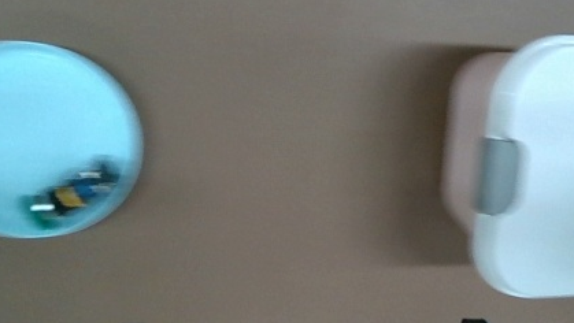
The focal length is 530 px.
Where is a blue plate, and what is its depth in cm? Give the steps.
Pixel: (6, 118)
Opposite edges: (22, 41), (22, 237)
Span in pixels = 237 - 41 = 196 px
Actual span ~ 18.3 cm
Depth = focal length * actual span / span in pixels = 530 * 18.3 / 196 = 49.5 cm
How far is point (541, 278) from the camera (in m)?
0.47
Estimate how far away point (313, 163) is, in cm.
56.3
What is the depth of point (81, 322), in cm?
54.4
